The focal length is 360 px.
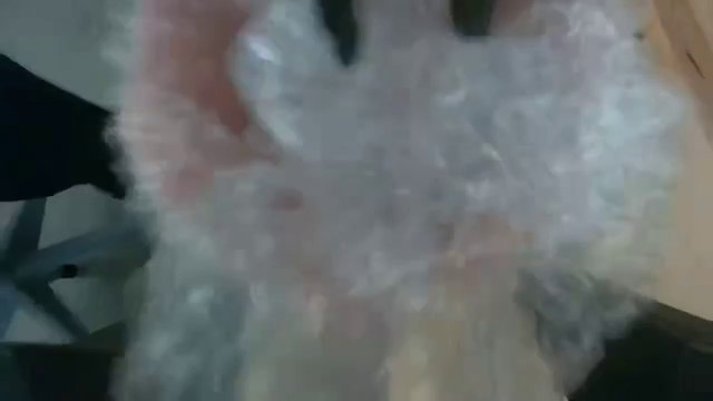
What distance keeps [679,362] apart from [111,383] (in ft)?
0.277

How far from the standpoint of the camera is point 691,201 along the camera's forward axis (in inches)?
5.65

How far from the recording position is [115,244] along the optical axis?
33.25 inches

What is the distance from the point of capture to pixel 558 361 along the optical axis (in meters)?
0.086

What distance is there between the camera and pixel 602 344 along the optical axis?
0.073 m

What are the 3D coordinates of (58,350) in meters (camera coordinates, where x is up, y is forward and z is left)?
(-0.017, 0.040, 0.033)

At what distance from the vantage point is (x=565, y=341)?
0.083 m

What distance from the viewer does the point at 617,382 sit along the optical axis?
6.9cm

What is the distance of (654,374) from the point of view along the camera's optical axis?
6.2 cm

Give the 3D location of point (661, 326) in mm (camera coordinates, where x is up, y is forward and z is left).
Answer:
(-22, 62, -53)

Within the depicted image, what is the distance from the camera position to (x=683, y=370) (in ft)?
0.186

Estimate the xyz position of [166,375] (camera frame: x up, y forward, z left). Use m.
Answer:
(-0.028, 0.058, 0.031)

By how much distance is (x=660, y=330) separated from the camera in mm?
61
